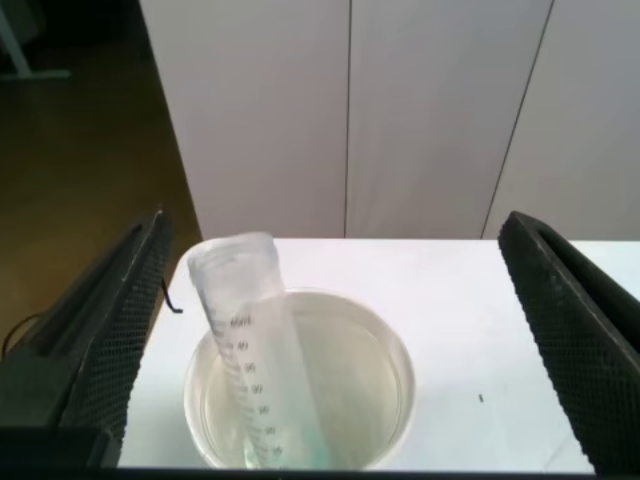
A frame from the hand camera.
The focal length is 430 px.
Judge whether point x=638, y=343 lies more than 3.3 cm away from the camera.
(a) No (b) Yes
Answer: (b) Yes
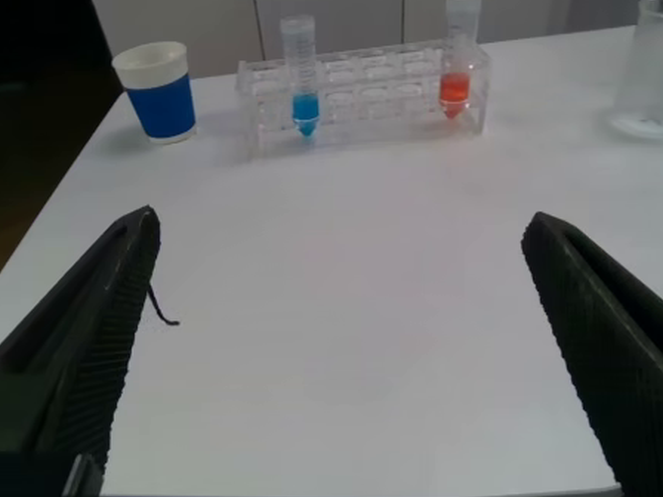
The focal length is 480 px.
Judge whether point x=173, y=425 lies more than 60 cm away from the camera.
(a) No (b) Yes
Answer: (a) No
